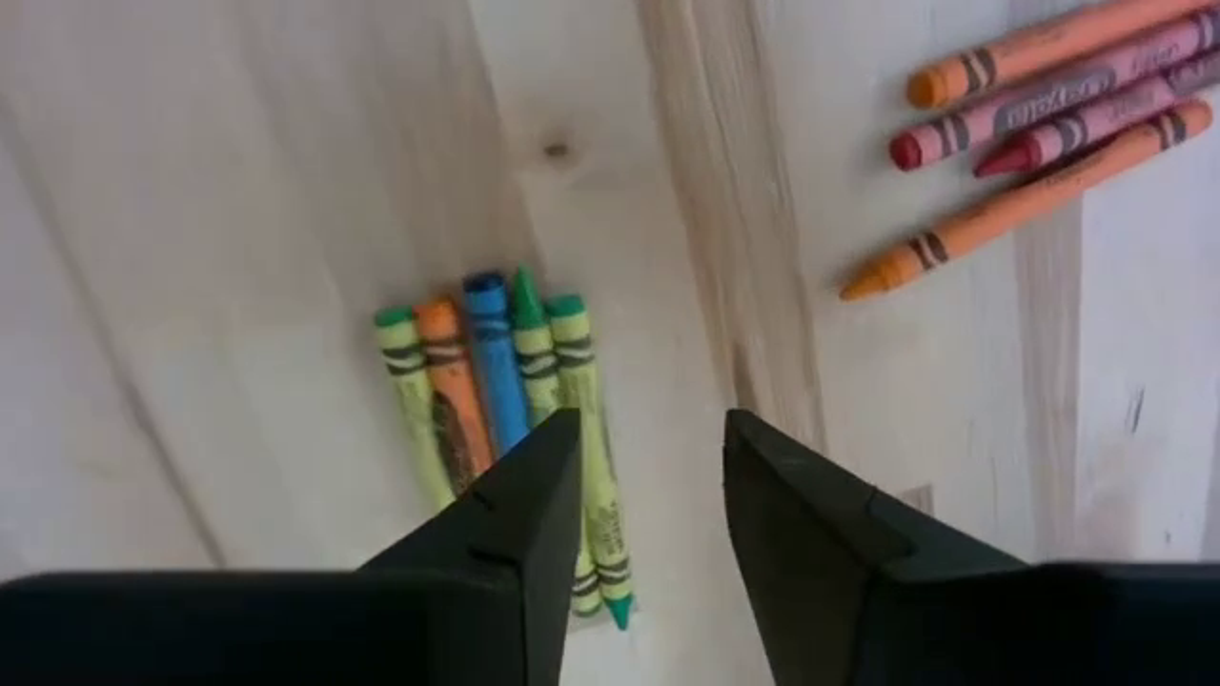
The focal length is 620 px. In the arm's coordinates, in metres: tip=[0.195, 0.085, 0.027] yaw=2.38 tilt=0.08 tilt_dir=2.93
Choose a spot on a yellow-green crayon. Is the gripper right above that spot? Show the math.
Yellow-green crayon: at (565, 307)
Going straight down, the gripper lands at: (638, 363)
Error right in the image: about -0.017 m
Error up in the image: about 0.015 m
Image right, in the arm's axes = (cos(yaw), sin(yaw)) = (cos(2.38), sin(2.38)) = (-0.724, 0.690)
Image up, in the arm's axes = (-sin(yaw), cos(yaw)) = (-0.690, -0.724)
Move = error right * image right + error up * image up = -0.017 * (-0.724, 0.690) + 0.015 * (-0.690, -0.724) = (0.002, -0.023) m
New position = tip + move = (0.195, 0.085) + (0.002, -0.023) = (0.197, 0.062) m
Distance to move = sqrt(0.002^2 + (-0.023)^2) = 0.023 m
Lined up (within 0.02 m)? 0.023 >= 0.02, so no
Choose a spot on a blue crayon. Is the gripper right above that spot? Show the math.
Blue crayon: at (485, 288)
Going straight down, the gripper lands at: (638, 363)
Error right in the image: about -0.034 m
Error up in the image: about 0.021 m
Image right, in the arm's axes = (cos(yaw), sin(yaw)) = (cos(2.38), sin(2.38)) = (-0.724, 0.690)
Image up, in the arm's axes = (-sin(yaw), cos(yaw)) = (-0.690, -0.724)
Move = error right * image right + error up * image up = -0.034 * (-0.724, 0.690) + 0.021 * (-0.690, -0.724) = (0.010, -0.039) m
New position = tip + move = (0.195, 0.085) + (0.010, -0.039) = (0.205, 0.046) m
Distance to move = sqrt(0.010^2 + (-0.039)^2) = 0.040 m
Lined up (within 0.02 m)? 0.040 >= 0.02, so no
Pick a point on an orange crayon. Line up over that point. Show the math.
Orange crayon: at (984, 221)
Going straight down, the gripper lands at: (638, 363)
Error right in the image: about 0.079 m
Error up in the image: about 0.034 m
Image right, in the arm's axes = (cos(yaw), sin(yaw)) = (cos(2.38), sin(2.38)) = (-0.724, 0.690)
Image up, in the arm's axes = (-sin(yaw), cos(yaw)) = (-0.690, -0.724)
Move = error right * image right + error up * image up = 0.079 * (-0.724, 0.690) + 0.034 * (-0.690, -0.724) = (-0.081, 0.030) m
New position = tip + move = (0.195, 0.085) + (-0.081, 0.030) = (0.114, 0.115) m
Distance to move = sqrt((-0.081)^2 + 0.030^2) = 0.086 m
Already lined up (within 0.02 m)? 0.086 >= 0.02, so no
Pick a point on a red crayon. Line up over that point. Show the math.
Red crayon: at (1171, 44)
Going straight down, the gripper lands at: (638, 363)
Error right in the image: about 0.114 m
Error up in the image: about 0.072 m
Image right, in the arm's axes = (cos(yaw), sin(yaw)) = (cos(2.38), sin(2.38)) = (-0.724, 0.690)
Image up, in the arm's axes = (-sin(yaw), cos(yaw)) = (-0.690, -0.724)
Move = error right * image right + error up * image up = 0.114 * (-0.724, 0.690) + 0.072 * (-0.690, -0.724) = (-0.132, 0.027) m
New position = tip + move = (0.195, 0.085) + (-0.132, 0.027) = (0.063, 0.112) m
Distance to move = sqrt((-0.132)^2 + 0.027^2) = 0.135 m
Already lined up (within 0.02 m)? 0.135 >= 0.02, so no
